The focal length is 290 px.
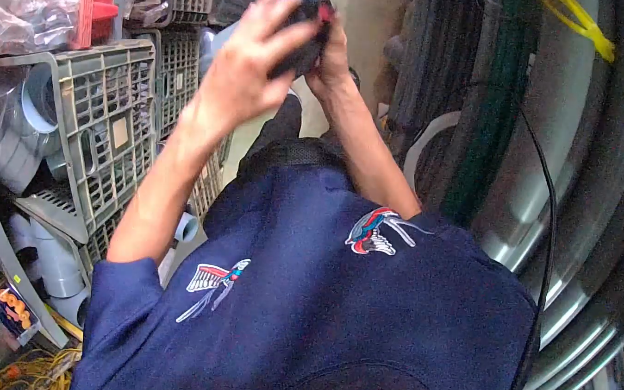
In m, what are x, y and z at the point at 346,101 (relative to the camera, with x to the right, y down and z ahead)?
(0.050, -0.126, 0.379)

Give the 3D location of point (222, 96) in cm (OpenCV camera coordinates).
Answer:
(-9.2, -10.3, 27.6)

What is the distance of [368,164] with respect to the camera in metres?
0.395

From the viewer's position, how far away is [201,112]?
28.1cm

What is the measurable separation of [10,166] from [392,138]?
1.159 meters

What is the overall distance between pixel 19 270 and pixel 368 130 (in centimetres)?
73.1

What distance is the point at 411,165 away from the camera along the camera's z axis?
96.0 centimetres

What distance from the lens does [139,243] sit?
0.998ft

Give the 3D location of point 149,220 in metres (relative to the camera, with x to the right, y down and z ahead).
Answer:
(-0.192, 0.035, 0.303)

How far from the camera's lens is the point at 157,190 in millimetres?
297

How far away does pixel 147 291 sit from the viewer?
25.5 cm

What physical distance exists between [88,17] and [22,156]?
345 millimetres

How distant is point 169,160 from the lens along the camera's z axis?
0.292 metres

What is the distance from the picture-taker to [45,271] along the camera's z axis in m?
0.484

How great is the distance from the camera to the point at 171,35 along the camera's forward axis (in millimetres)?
682
